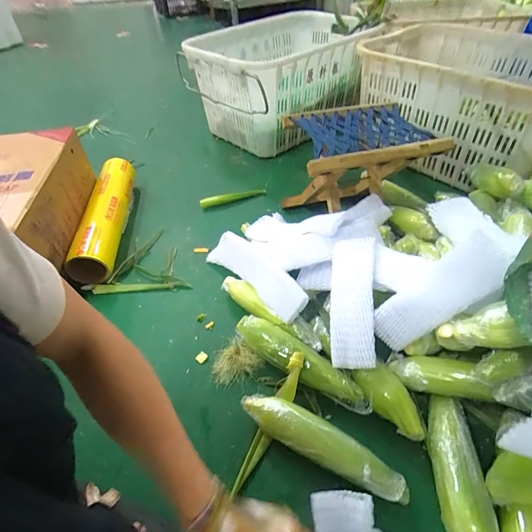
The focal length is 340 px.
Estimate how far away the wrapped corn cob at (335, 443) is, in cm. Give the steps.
Edge pixels: (241, 399), (408, 495)
Real span ≈ 27.1 cm
Apparent span = sqrt((408 - 241)^2 + (495 - 399)^2) = 193 px
Depth = focal length * real span / apparent span = 340 * 27.1 / 193 = 47.7 cm
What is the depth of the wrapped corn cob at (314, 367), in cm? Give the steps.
Edge pixels: (238, 322), (371, 406)
Real span ≈ 26.2 cm
Apparent span = sqrt((371 - 238)^2 + (406 - 322)^2) = 157 px
Depth = focal length * real span / apparent span = 340 * 26.2 / 157 = 56.7 cm
